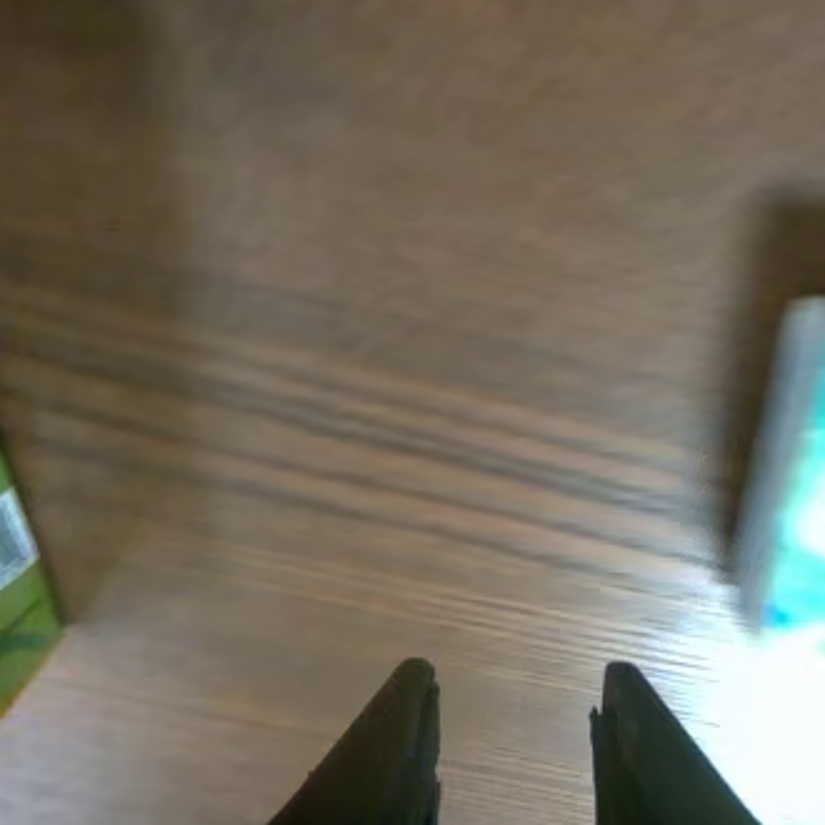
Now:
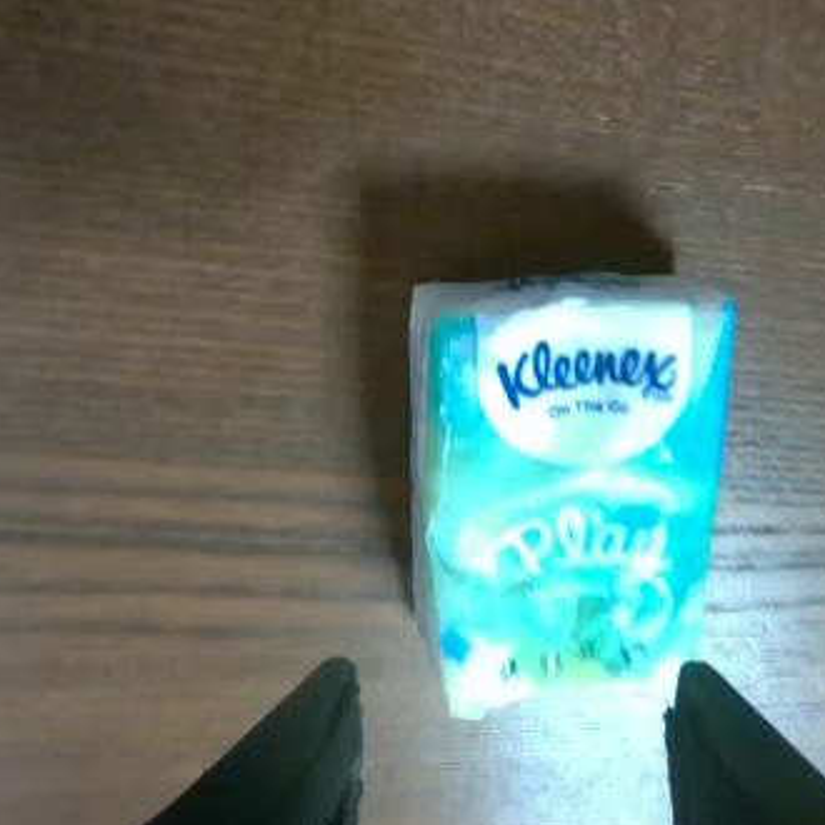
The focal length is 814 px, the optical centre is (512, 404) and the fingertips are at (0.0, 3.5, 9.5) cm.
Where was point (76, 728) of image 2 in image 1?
[429, 615]
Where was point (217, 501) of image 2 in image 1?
[587, 453]
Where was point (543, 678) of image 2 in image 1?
out of view
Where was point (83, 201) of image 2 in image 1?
[544, 192]
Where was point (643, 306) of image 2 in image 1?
out of view
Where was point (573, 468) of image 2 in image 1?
out of view
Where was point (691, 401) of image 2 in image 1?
out of view
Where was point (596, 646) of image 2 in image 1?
out of view
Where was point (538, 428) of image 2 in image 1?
out of view
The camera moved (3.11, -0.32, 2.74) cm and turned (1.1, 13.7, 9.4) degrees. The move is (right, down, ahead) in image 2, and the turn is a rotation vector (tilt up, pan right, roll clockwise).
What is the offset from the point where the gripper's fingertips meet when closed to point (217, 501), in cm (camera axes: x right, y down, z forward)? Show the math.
Match in image 1: (587, 453)
Lens distortion: small
With the camera's turn undone = (587, 453) rotated by (-1.1, -13.7, -9.4) degrees = (401, 472)
Parallax in x = 401 - 217 = 184 px
Pixels from centre = 401 - 512 = -111 px
Depth = (focal length * move right - pixels from centre * move ahead) / parallax = (814 * 3.11 - (-111) * 2.74) / 184 = (2531.54 - (-304.14)) / 184 = 2835.68 / 184 = 15.4 cm
Right of the camera = (x - centre x) * depth / focal length = (217 - 512) * 15.4 / 814 = -5.6 cm
Down from the camera = (y - centre y) * depth / focal length = (501 - 404) * 15.4 / 814 = 1.8 cm
Offset = (right, down, depth) - fingertips = (-5.6, 1.8, 15.4) - (0.0, 3.5, 9.5) = (-5.6, -1.7, 5.9) cm
Between the fingers? no
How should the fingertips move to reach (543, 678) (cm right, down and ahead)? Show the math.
Match in image 1: out of view, so can't triangulate
Depth ~ 14.7 cm
Right of the camera = (x - centre x) * depth / focal length = (543 - 512) * 14.7 / 814 = 0.6 cm
Down from the camera = (y - centre y) * depth / focal length = (678 - 404) * 14.7 / 814 = 4.9 cm
Offset = (right, down, depth) - fingertips = (0.6, 4.9, 14.7) - (0.0, 3.5, 9.5) = (0.6, 1.4, 5.2) cm
Between the fingers? no
